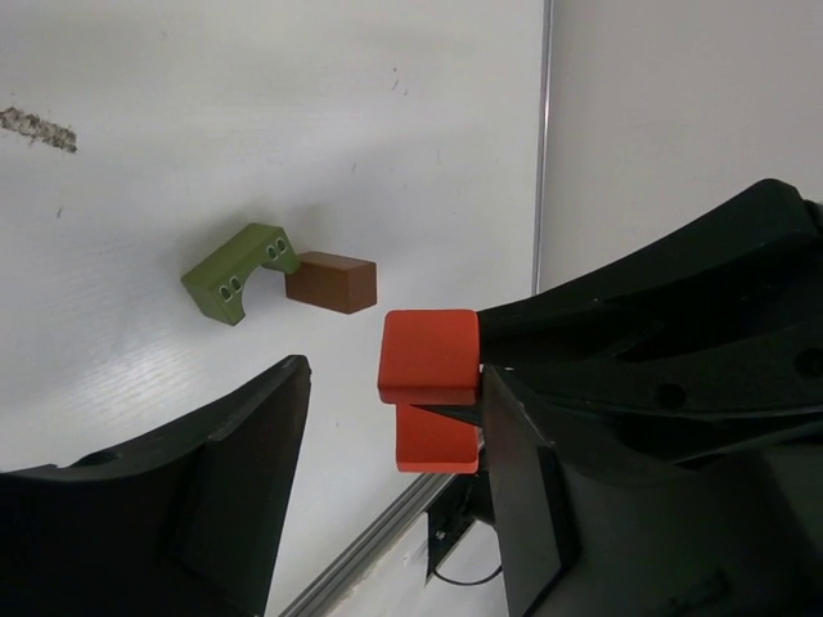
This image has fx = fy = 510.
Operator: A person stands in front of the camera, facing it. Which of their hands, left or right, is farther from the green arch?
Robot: left
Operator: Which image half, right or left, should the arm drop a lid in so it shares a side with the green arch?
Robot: left
